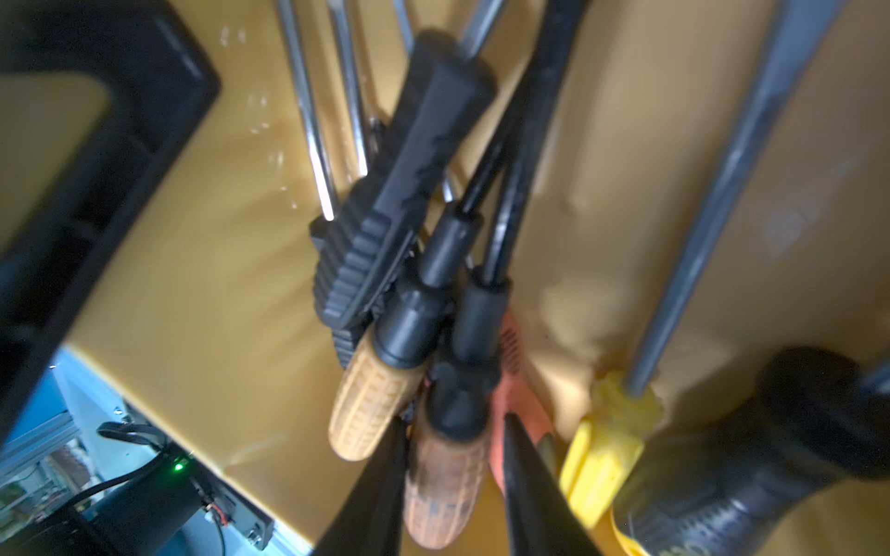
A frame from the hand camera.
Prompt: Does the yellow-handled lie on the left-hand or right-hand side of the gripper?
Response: Right.

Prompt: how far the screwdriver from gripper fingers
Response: About 0.5 inches.

